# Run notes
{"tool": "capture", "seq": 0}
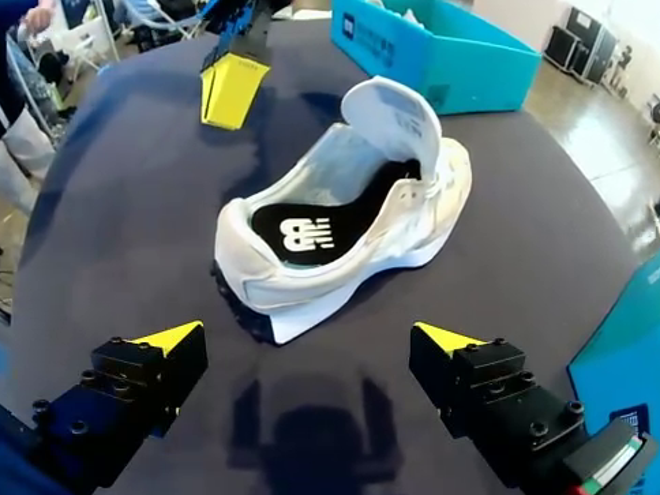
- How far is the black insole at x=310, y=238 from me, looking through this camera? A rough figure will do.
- around 0.20 meters
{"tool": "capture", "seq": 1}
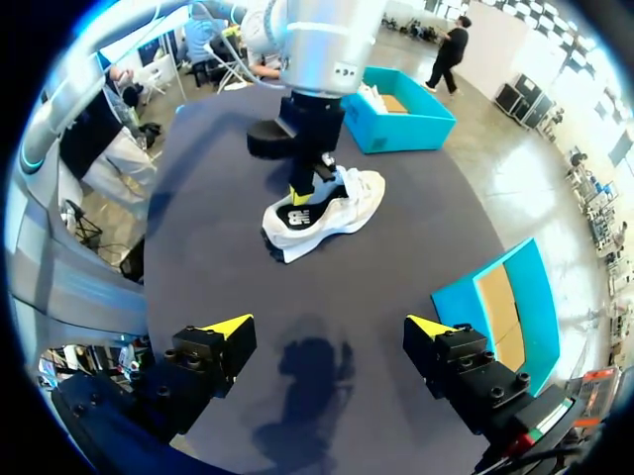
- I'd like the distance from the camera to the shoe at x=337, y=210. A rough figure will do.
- around 0.36 meters
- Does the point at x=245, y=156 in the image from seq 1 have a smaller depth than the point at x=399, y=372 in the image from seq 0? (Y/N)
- N
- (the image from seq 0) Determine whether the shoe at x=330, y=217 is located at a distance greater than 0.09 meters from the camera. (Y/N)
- Y
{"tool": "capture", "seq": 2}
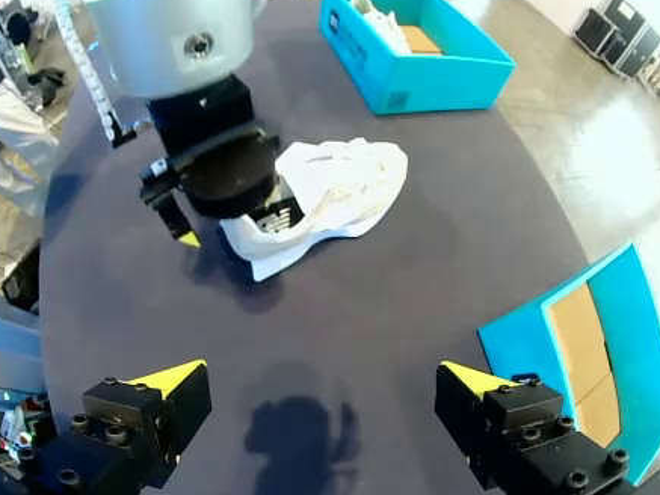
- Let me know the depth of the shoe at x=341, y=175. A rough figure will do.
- around 0.39 meters
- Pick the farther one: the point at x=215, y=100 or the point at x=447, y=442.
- the point at x=447, y=442
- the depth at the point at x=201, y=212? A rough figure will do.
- around 0.20 meters
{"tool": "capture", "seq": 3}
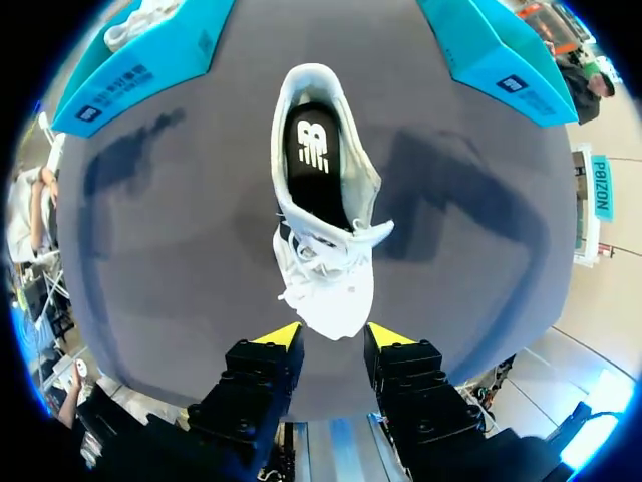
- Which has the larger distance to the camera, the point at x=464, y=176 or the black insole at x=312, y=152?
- the point at x=464, y=176
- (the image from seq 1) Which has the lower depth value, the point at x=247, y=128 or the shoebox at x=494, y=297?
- the shoebox at x=494, y=297
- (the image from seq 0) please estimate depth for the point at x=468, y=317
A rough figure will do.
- around 0.25 meters
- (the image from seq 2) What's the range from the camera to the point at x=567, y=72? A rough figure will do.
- around 2.48 meters
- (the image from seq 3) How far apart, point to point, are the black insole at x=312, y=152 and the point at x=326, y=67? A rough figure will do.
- around 0.09 meters
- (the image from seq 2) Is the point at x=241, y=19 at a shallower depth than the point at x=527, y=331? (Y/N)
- Y
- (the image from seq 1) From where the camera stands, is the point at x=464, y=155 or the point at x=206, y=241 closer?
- the point at x=206, y=241
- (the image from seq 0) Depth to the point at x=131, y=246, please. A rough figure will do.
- around 0.26 meters
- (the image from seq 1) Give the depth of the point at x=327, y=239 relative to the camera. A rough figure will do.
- around 0.44 meters
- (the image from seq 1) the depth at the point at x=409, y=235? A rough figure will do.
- around 0.46 meters
